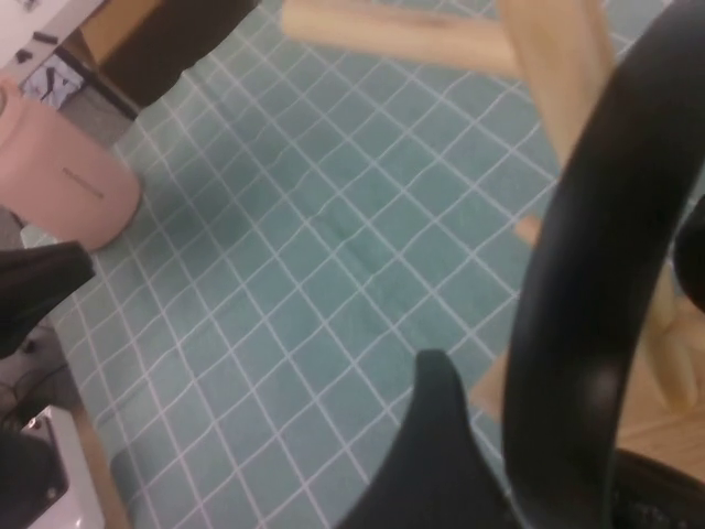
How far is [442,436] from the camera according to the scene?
83 mm

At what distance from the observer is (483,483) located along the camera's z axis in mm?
72

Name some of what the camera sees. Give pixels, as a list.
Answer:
- headband (600, 277)
- pink cylinder (61, 165)
